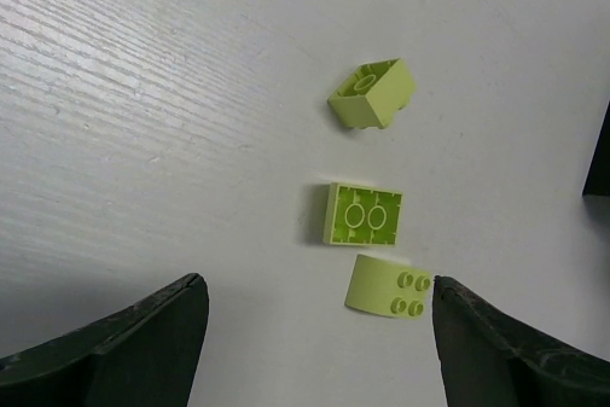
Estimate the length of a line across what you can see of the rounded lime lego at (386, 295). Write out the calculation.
Actual span ≈ 3.3 cm
Endpoints: (382, 315), (396, 261)
Span in the image = √((396 - 382)² + (315 - 261)²) = 56 px
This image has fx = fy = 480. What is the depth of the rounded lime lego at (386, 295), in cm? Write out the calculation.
Distance = focal length · actual span / span in the image = 480 · 3.3 / 56 = 28.3 cm
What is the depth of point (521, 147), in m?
0.371
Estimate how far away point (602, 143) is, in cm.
44.2
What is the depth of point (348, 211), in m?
0.252
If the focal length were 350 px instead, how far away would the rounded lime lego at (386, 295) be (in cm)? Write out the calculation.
Distance = focal length · actual span / span in the image = 350 · 3.3 / 56 = 20.6 cm
